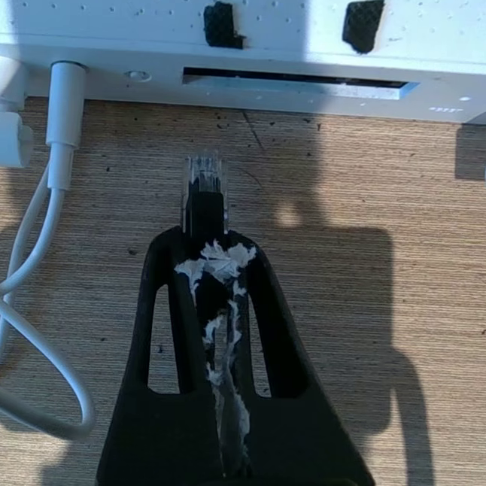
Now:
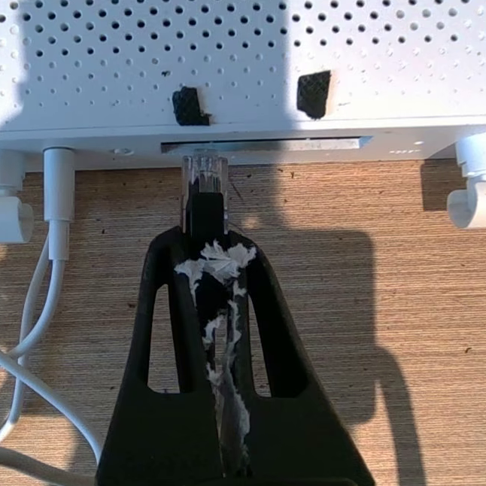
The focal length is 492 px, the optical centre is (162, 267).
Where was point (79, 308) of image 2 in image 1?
[74, 250]
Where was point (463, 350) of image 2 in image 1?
[479, 332]
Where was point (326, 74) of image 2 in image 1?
[380, 2]
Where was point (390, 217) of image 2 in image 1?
[419, 183]
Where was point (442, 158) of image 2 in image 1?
[482, 124]
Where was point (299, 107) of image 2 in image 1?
[345, 38]
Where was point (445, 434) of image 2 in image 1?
[451, 417]
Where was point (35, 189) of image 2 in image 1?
[37, 115]
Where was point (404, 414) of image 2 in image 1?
[410, 393]
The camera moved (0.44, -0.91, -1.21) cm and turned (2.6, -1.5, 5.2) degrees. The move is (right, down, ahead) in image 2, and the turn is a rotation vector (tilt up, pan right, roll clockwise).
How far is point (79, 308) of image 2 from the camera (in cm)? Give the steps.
Same point in image 1: (74, 250)
Lens distortion: small
Without the rotation = (74, 250) rotated by (-2.6, 1.5, -5.2) degrees = (87, 280)
Shift in y = 280 - 308 = -28 px
Pixels from centre = 280 - 267 = 13 px
Depth = (focal length * move down - pixels from centre * move ahead) / shift = (492 * (-0.91) - 13 * (-1.21)) / (-28) = (-447.72 - (-15.73)) / (-28) = -431.99 / (-28) = 15.4 cm
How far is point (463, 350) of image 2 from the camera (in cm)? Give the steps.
Same point in image 1: (479, 332)
Lens distortion: small
Without the rotation = (479, 332) rotated by (-2.6, 1.5, -5.2) degrees = (505, 326)
Shift in x = 505 - 463 = 42 px
Pixels from centre = 505 - 162 = 343 px
Depth = (focal length * move right - pixels from centre * move ahead) / shift = (492 * 0.44 - 343 * (-1.21)) / 42 = (216.48 - (-415.03)) / 42 = 631.51 / 42 = 15.0 cm
